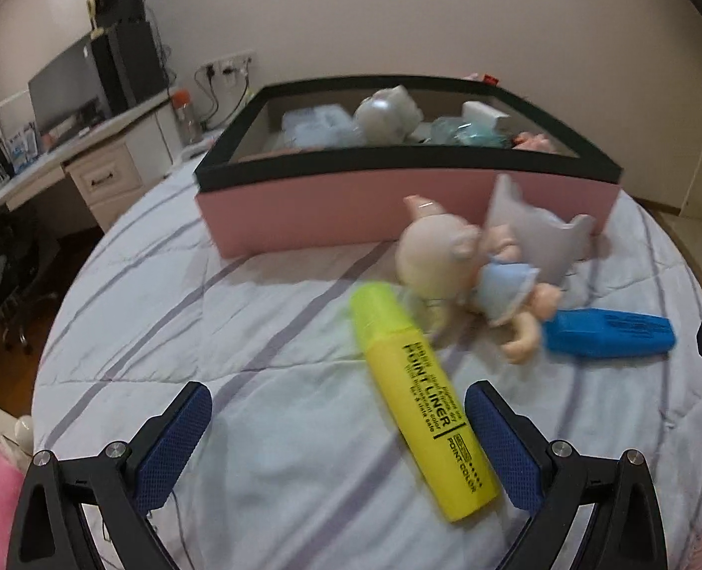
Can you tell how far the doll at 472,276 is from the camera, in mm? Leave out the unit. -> 119
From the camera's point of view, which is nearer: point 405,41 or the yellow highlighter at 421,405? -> yellow highlighter at 421,405
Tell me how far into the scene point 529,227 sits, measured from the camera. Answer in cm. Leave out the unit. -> 12.2
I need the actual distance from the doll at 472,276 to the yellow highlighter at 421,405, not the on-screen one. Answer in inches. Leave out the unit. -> 2.2
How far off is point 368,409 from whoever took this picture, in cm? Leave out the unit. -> 11.0
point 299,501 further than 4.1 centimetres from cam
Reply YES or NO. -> YES
